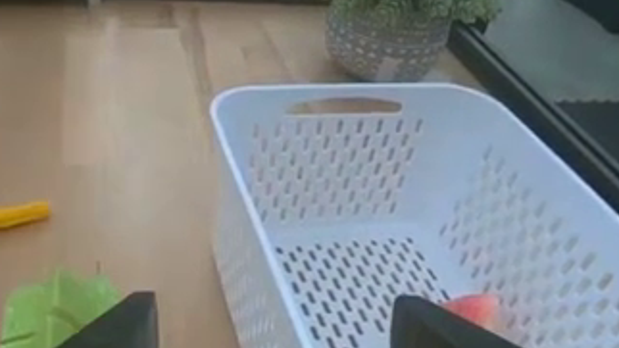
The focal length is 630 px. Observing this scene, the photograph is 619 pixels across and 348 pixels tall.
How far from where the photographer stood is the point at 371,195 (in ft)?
1.175

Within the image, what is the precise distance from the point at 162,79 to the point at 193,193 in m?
0.132

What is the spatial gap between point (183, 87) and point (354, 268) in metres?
0.201

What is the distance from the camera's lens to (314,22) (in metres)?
0.590

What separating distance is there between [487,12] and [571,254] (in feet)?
0.757

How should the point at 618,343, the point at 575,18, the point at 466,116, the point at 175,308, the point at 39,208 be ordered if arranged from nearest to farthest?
1. the point at 618,343
2. the point at 175,308
3. the point at 39,208
4. the point at 466,116
5. the point at 575,18

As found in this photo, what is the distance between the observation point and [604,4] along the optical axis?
133.73 inches

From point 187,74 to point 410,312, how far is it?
397 millimetres

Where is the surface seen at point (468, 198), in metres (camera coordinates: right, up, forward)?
(0.082, -0.014, 0.347)

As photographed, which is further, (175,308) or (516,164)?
(516,164)

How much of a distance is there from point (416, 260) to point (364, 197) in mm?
45

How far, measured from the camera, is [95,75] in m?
0.446

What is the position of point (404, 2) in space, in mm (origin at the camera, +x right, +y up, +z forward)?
(62, 115, 449)

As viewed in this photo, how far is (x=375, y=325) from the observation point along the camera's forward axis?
309mm

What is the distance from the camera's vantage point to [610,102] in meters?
2.625

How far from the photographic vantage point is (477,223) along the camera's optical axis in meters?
0.341

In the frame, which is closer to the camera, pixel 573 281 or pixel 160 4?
pixel 573 281

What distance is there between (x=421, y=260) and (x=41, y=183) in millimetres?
218

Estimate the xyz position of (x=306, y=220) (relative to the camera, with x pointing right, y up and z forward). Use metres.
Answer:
(-0.003, -0.026, 0.349)

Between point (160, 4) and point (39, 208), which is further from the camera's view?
point (160, 4)

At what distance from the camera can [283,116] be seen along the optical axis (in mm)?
310

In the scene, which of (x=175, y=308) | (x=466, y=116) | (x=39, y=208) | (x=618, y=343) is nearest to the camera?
(x=618, y=343)

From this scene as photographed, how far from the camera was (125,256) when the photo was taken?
1.025ft
